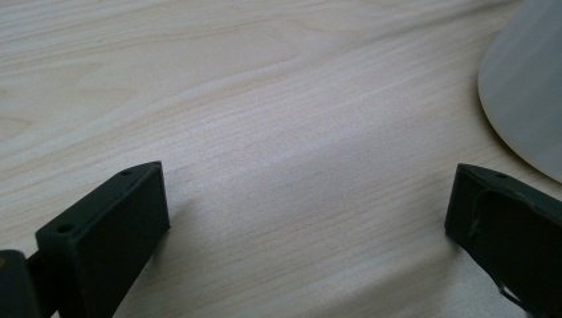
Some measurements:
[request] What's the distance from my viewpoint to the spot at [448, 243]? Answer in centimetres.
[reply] 9.7
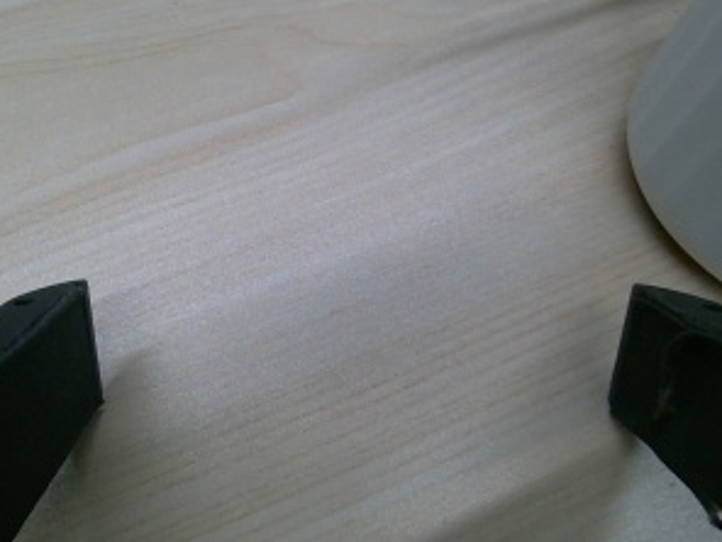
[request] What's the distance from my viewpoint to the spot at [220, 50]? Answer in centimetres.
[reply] 13.3
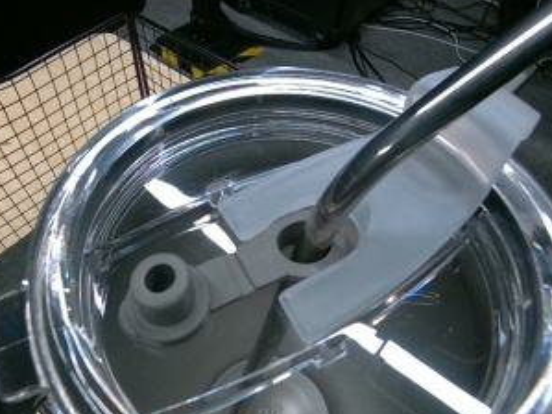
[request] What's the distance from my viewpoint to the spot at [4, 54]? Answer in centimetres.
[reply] 106.5
